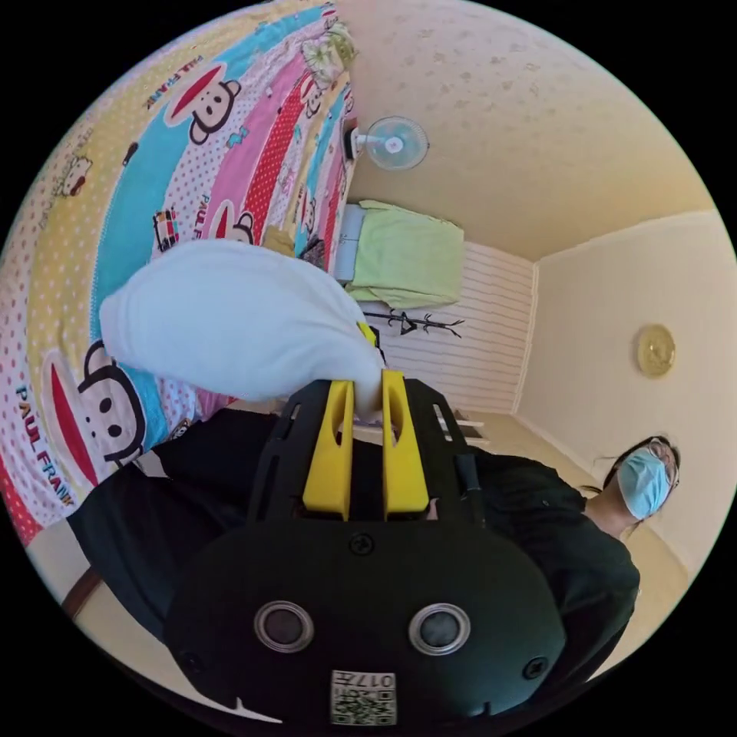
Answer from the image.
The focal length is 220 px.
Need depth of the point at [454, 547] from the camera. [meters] Around 0.044 m.
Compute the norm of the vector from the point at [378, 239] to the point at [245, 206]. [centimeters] I'd say 188.2 cm.
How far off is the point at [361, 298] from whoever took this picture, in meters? That's 2.256 m.
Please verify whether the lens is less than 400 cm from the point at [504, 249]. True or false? True.
